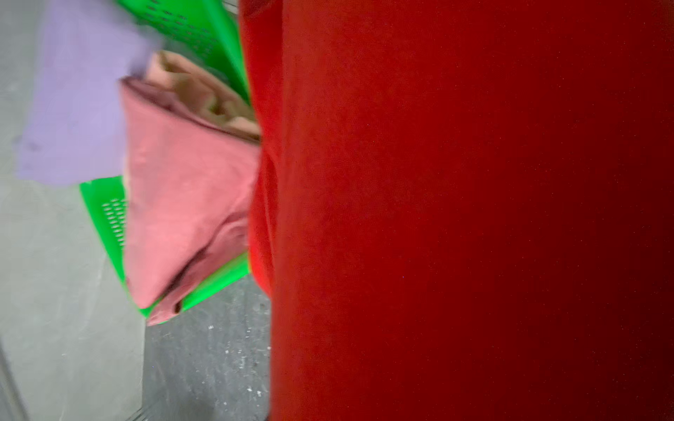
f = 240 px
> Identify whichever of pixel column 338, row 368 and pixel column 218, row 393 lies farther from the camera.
pixel column 218, row 393
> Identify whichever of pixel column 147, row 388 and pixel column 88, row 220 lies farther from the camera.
pixel column 147, row 388
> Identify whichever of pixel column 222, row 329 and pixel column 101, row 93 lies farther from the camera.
pixel column 222, row 329
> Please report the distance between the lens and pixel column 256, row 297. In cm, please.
36.6
